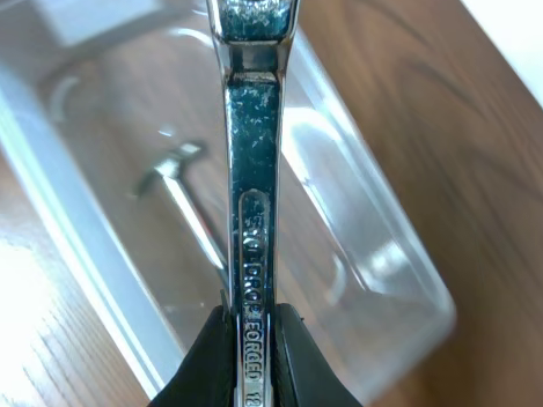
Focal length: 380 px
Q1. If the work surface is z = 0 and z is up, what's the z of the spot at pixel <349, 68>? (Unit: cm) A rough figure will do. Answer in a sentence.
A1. Its height is 0 centimeters.

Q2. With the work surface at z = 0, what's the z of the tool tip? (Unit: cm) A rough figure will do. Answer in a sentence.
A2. I'd estimate 22 centimeters.

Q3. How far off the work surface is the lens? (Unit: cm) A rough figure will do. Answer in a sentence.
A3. It's 32 centimeters up.

